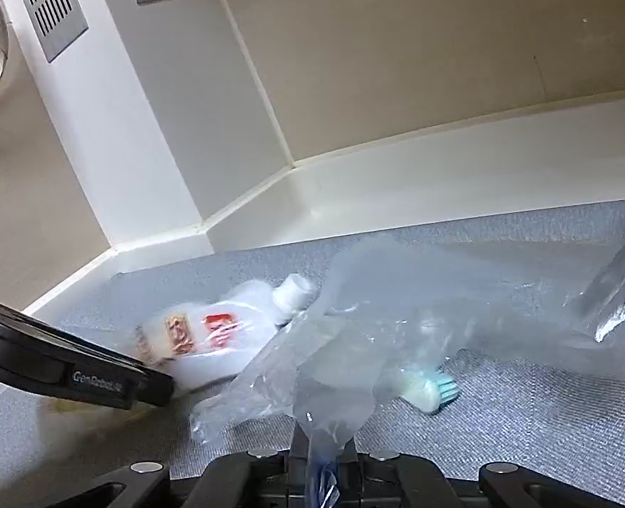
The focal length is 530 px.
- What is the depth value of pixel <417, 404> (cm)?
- about 20.8 cm
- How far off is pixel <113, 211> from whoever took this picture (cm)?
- about 52.0 cm
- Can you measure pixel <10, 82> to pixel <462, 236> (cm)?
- about 45.5 cm
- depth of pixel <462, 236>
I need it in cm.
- about 32.6 cm
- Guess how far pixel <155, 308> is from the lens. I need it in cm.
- about 41.3 cm
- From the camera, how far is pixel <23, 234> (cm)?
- about 46.9 cm
